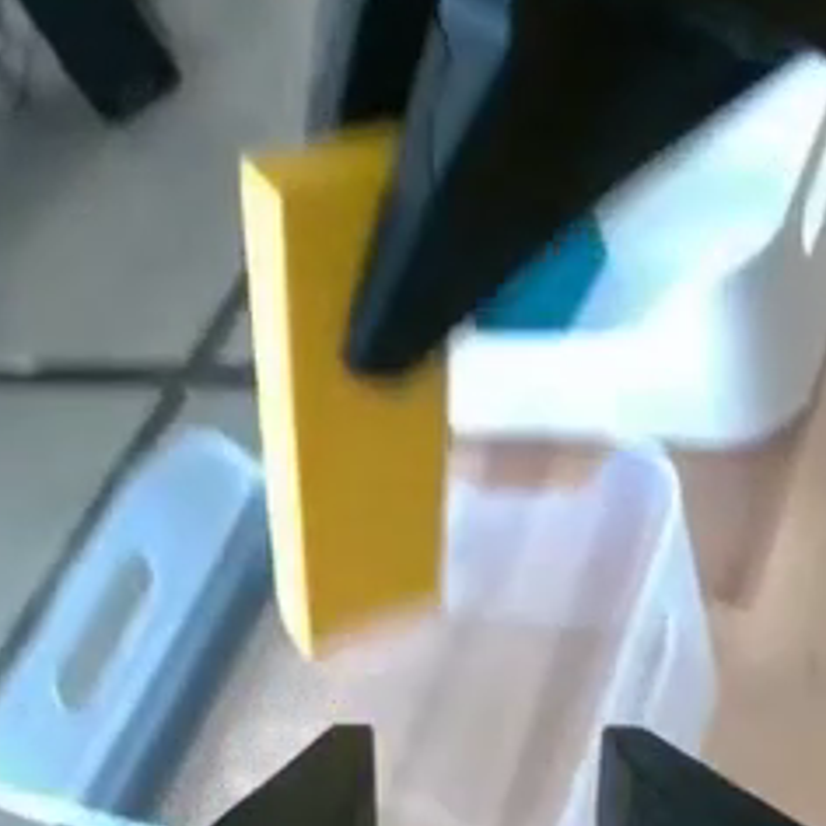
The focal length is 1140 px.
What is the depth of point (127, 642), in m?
0.390
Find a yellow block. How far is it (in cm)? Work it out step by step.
Location: (348, 432)
Opposite edges: (261, 400), (446, 383)
Apparent size = √((446 - 261)² + (400 - 383)²) = 186 px
Physical size ≈ 3.1 cm
Distance from the camera = focal length · physical size / apparent size = 1140 · 3.1 / 186 = 19.0 cm
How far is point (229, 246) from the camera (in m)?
2.482
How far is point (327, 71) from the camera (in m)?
0.169
